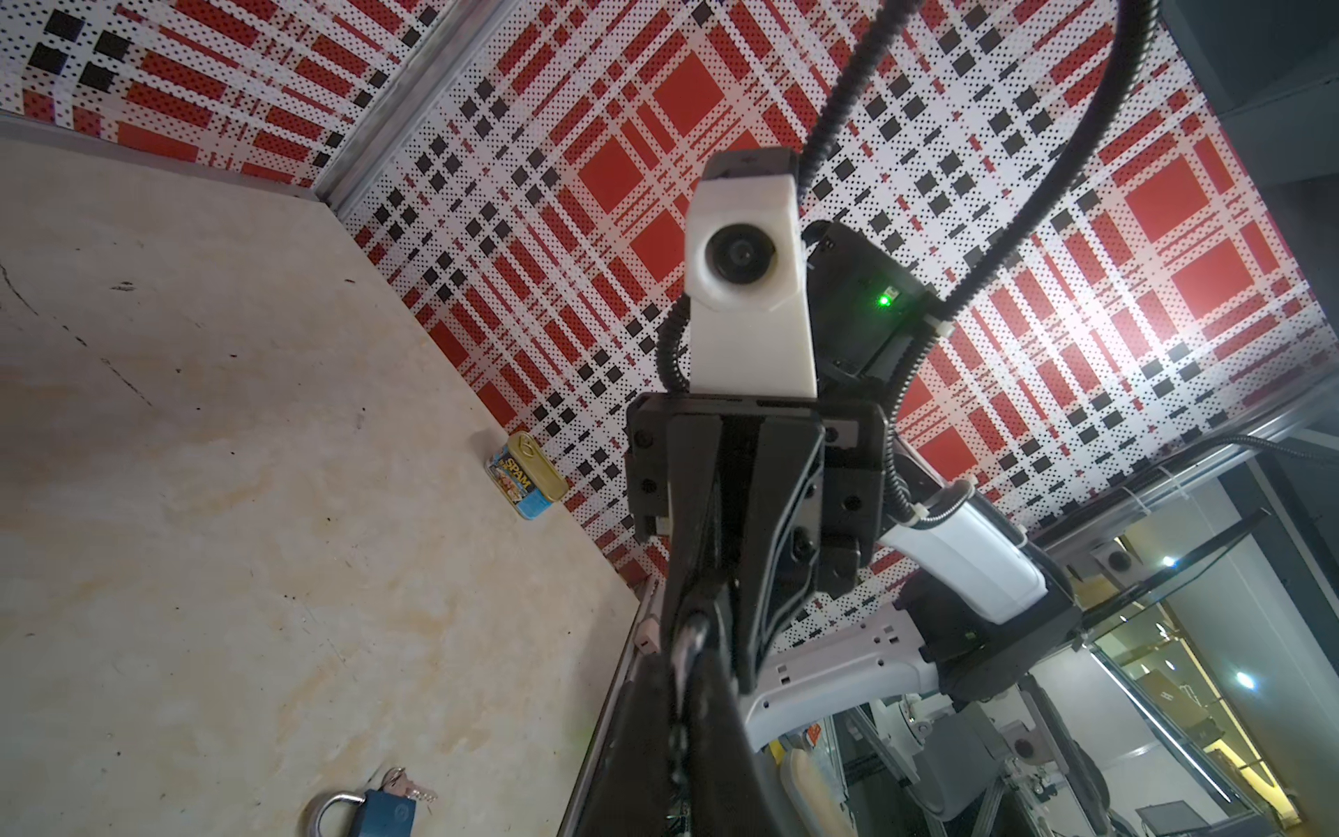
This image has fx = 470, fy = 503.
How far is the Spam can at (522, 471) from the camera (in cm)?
57.9
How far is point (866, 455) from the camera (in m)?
0.180
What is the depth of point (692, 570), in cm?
12.7
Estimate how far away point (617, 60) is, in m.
0.624
